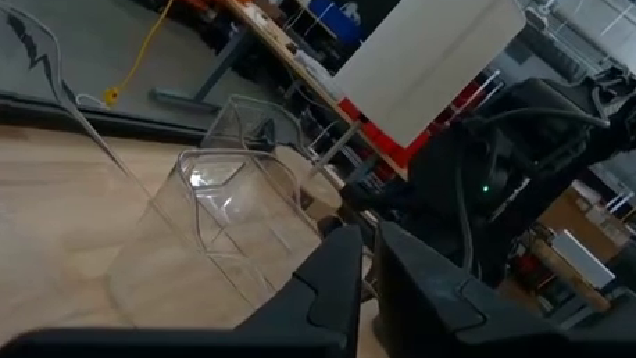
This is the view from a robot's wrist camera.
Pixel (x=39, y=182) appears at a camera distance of 335 mm.
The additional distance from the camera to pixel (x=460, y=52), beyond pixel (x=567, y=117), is 218 mm.
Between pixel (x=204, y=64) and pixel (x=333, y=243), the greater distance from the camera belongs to pixel (x=204, y=64).
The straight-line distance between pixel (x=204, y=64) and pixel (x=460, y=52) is 3556 mm.
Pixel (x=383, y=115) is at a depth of 627 mm.
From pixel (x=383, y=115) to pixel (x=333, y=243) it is 554 mm.
